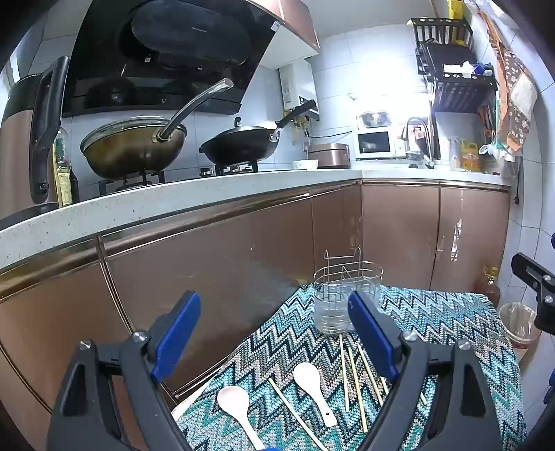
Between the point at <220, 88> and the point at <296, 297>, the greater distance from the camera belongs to the point at <296, 297>.
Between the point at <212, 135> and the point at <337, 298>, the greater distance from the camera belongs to the point at <212, 135>.
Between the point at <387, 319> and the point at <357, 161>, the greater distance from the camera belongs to the point at <357, 161>.
